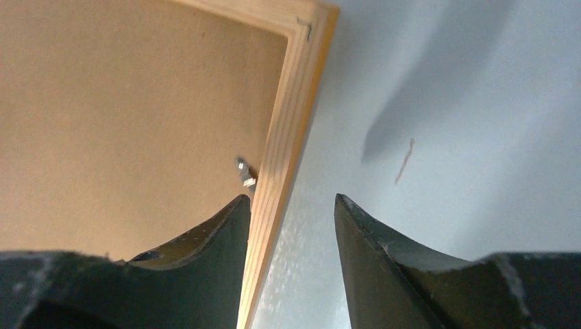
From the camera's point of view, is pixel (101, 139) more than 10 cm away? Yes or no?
yes
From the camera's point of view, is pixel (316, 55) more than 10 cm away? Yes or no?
yes
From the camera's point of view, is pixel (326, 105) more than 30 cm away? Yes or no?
no
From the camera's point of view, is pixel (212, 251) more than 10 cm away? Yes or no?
no
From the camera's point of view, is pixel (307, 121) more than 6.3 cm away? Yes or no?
yes
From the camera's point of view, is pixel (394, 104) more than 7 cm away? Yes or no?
yes
